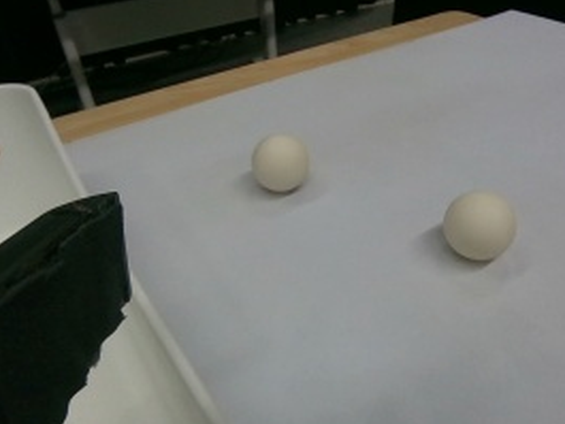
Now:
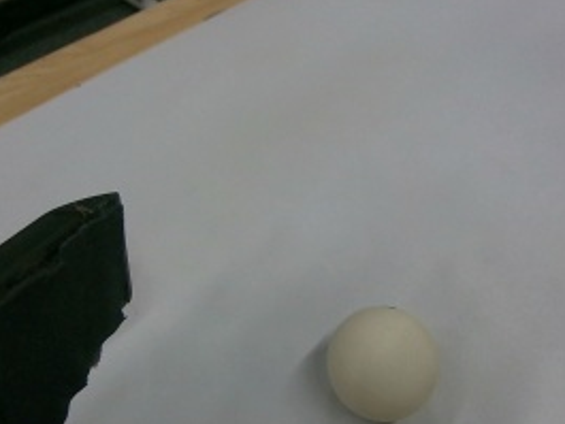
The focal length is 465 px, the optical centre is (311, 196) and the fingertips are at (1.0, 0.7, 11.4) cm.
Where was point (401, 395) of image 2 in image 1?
[492, 238]
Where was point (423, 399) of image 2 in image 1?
[505, 244]
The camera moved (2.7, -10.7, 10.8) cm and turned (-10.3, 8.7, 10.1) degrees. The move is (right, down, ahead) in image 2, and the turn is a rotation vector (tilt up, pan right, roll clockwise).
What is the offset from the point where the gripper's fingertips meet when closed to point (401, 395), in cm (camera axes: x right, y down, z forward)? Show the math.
In image 1: (492, 238)
Lens distortion: small
Corrected for the turn = (492, 238) rotated by (10.3, -8.7, -10.1) degrees = (413, 129)
Disparity in y = 129 - 395 = -266 px
Pixels from centre = 129 - 196 = -67 px
Depth = (focal length * move down - pixels from centre * move ahead) / disparity = (465 * (-10.7) - (-67) * 10.8) / (-266) = (-4975.5 - (-723.6)) / (-266) = -4251.9 / (-266) = 16.0 cm
Right of the camera = (x - centre x) * depth / focal length = (401 - 311) * 16.0 / 465 = 3.1 cm
Down from the camera = (y - centre y) * depth / focal length = (395 - 196) * 16.0 / 465 = 6.8 cm
From the fingertips = (right, down, depth) - fingertips = (3.1, 6.8, 16.0) - (1.0, 0.7, 11.4) = (2.1, 6.1, 4.6) cm
Between the fingers? no
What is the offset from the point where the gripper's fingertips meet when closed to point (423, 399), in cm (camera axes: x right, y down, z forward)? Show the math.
In image 1: (505, 244)
Lens distortion: small
Corrected for the turn = (505, 244) rotated by (10.3, -8.7, -10.1) degrees = (425, 133)
Disparity in y = 133 - 399 = -266 px
Pixels from centre = 133 - 196 = -63 px
Depth = (focal length * move down - pixels from centre * move ahead) / disparity = (465 * (-10.7) - (-63) * 10.8) / (-266) = (-4975.5 - (-680.4)) / (-266) = -4295.1 / (-266) = 16.1 cm
Right of the camera = (x - centre x) * depth / focal length = (423 - 311) * 16.1 / 465 = 3.9 cm
Down from the camera = (y - centre y) * depth / focal length = (399 - 196) * 16.1 / 465 = 7.0 cm
From the fingertips = (right, down, depth) - fingertips = (3.9, 7.0, 16.1) - (1.0, 0.7, 11.4) = (2.9, 6.3, 4.7) cm
Between the fingers? no
